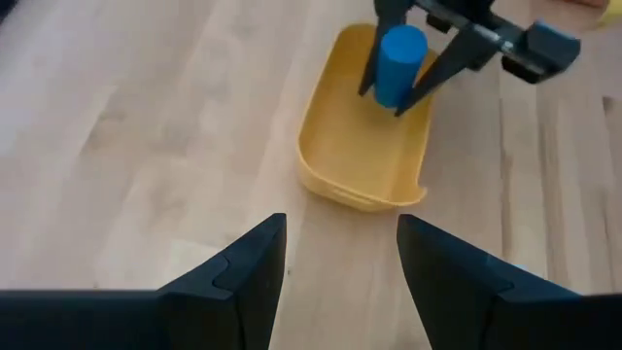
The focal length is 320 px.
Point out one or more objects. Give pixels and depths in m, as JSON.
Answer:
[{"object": "blue cylinder", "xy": [398, 64], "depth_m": 0.212}]

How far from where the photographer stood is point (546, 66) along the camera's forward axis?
0.201 meters

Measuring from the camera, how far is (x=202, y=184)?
25.9cm

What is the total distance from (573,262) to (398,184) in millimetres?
193

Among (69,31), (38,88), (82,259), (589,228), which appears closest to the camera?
(82,259)

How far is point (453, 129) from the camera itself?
327 millimetres

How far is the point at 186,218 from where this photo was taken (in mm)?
248

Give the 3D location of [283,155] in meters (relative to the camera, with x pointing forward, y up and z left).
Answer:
(0.282, 0.021, 0.027)

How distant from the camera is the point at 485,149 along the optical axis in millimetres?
326

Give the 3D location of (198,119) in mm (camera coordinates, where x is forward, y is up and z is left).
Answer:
(278, 53, 102)

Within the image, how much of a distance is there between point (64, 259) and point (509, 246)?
1.210 feet

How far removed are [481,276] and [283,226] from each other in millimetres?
56

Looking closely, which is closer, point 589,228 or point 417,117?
point 417,117

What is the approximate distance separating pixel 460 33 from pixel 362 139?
0.119 metres

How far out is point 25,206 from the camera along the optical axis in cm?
22.9

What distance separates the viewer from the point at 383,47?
0.213 m

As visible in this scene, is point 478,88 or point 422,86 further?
point 478,88

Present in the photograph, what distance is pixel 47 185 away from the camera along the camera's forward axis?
0.237 meters
